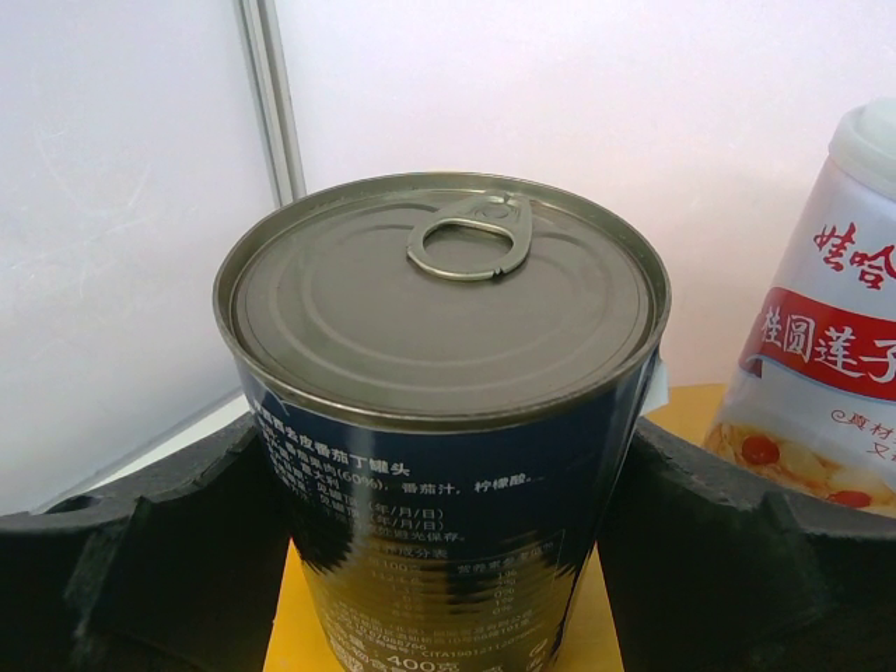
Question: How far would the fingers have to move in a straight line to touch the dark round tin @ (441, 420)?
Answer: 8.3 cm.

